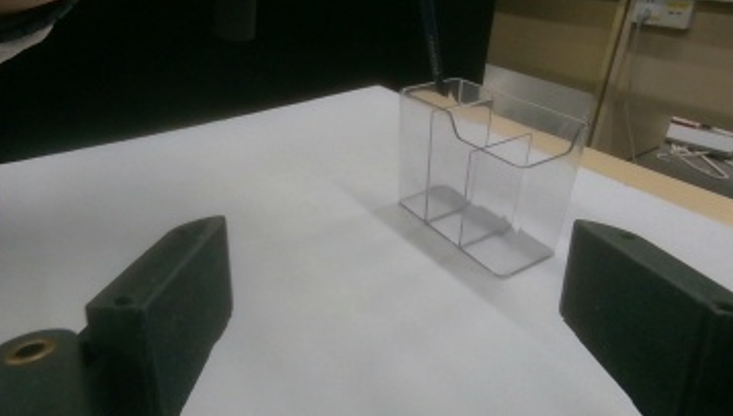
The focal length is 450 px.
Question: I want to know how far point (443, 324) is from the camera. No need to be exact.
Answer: roughly 27cm

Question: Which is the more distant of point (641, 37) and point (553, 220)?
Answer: point (641, 37)

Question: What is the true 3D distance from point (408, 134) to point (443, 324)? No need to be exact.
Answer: roughly 15cm

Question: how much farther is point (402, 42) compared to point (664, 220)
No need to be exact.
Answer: roughly 86cm

